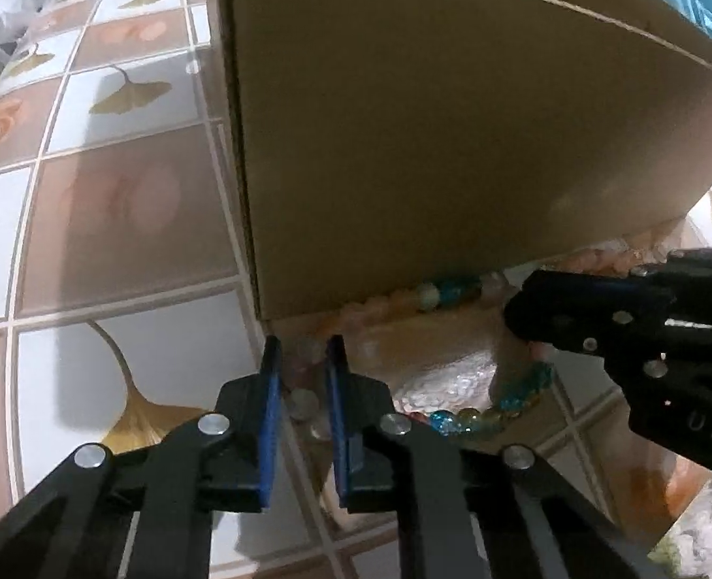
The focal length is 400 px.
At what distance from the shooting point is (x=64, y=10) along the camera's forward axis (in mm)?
258

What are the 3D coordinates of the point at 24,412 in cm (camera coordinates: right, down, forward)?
(-11.1, 4.6, 9.8)

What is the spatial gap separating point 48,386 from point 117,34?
28.3 cm

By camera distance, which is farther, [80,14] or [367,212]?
[80,14]

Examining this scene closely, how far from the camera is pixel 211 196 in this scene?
0.526 feet

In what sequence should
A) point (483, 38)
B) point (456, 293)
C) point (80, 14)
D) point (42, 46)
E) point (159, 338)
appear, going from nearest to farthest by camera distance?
1. point (483, 38)
2. point (159, 338)
3. point (456, 293)
4. point (42, 46)
5. point (80, 14)

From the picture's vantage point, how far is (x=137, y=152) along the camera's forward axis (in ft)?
0.547

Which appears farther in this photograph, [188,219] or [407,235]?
[188,219]

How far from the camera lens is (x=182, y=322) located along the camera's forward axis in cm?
13.0

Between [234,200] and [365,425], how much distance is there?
4.62 inches

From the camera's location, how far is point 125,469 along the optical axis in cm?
6.0

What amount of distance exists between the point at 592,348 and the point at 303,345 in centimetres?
9.2

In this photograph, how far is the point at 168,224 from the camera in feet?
0.489

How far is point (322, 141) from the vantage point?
0.073m

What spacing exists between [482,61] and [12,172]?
0.220 m

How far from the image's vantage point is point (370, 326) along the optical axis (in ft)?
0.455

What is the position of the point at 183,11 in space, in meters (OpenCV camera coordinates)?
(-0.143, -0.239, 0.261)
